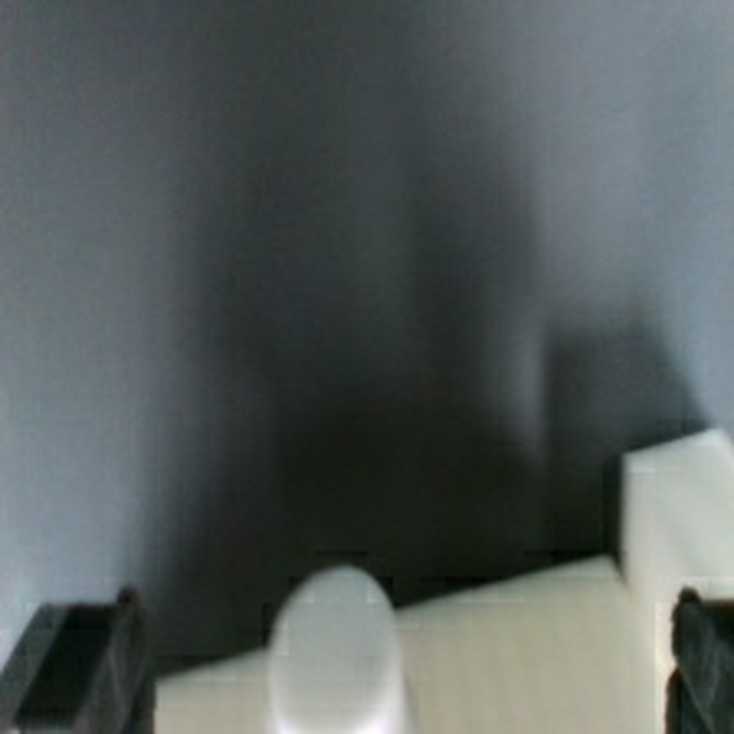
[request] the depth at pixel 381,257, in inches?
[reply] approximately 4.1 in
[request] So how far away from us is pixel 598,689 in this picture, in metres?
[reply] approximately 0.105 m
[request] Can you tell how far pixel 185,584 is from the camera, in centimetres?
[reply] approximately 11.8 cm
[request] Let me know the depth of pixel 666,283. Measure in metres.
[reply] approximately 0.109 m
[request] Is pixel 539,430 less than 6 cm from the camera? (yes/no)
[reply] no
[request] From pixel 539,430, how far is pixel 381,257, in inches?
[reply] approximately 1.7 in
